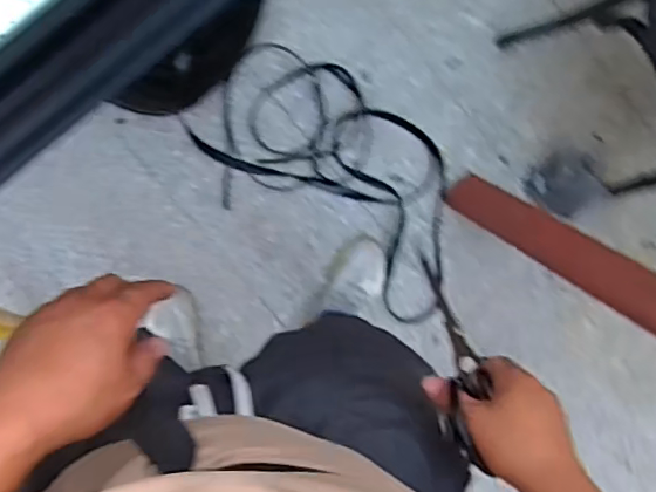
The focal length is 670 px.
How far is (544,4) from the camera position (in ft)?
4.956

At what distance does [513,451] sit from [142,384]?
0.984ft

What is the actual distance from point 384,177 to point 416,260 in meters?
0.191

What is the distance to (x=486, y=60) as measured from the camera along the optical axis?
1.537 metres

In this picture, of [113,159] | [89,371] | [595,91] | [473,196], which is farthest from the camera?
[595,91]

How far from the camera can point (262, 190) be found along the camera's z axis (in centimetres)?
141.3

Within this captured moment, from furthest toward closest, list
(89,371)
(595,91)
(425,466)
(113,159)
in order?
(595,91), (113,159), (425,466), (89,371)

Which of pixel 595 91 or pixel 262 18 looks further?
pixel 595 91

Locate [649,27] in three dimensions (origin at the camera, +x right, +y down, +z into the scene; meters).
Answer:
(0.504, -0.345, 1.131)

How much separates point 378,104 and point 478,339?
0.574 meters

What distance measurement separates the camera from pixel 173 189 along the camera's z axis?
4.529ft

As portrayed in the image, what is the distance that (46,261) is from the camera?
136.4cm

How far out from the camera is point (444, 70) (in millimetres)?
1512

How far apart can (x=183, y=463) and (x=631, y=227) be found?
56.86 inches

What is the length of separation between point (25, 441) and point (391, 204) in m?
1.162

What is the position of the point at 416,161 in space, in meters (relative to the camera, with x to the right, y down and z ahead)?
(0.183, -0.179, 1.454)

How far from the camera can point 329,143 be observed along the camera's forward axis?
143.6cm

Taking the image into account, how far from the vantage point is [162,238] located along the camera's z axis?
4.540 ft

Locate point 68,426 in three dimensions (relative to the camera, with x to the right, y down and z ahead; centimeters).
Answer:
(-15.8, 11.1, 39.7)

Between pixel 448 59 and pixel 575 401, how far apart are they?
2.712 ft

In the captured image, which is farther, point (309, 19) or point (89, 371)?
point (309, 19)

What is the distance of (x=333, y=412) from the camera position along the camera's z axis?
62.7cm

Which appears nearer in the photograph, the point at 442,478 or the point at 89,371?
the point at 89,371
